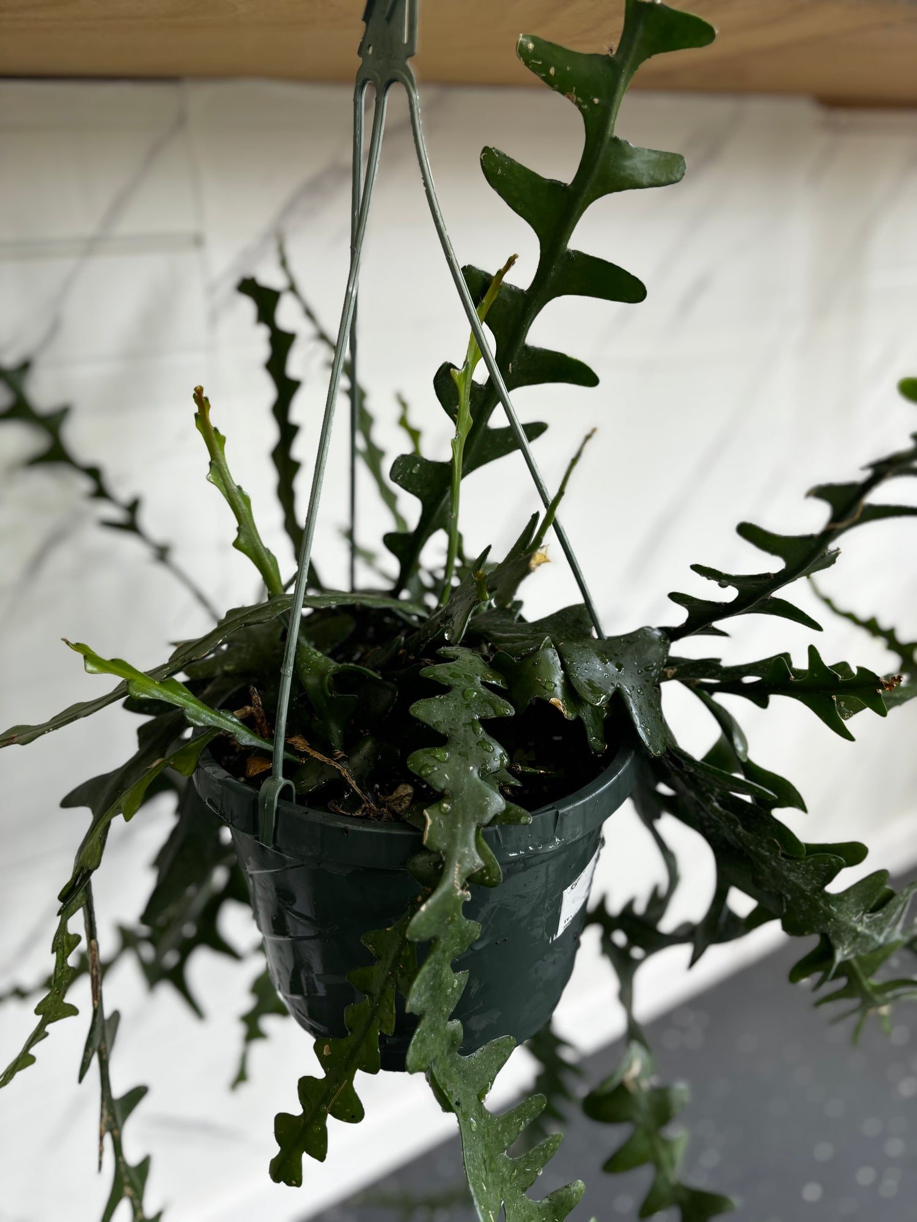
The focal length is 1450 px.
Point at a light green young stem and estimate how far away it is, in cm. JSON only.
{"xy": [463, 425], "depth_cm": 55.7}
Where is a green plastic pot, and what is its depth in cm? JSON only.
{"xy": [378, 889], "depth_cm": 54.1}
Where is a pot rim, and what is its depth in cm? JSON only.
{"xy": [400, 834], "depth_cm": 51.5}
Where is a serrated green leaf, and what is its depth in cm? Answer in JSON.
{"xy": [280, 401], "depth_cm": 67.6}
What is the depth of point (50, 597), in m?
0.80
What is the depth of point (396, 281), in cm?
86.6
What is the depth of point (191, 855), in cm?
68.1
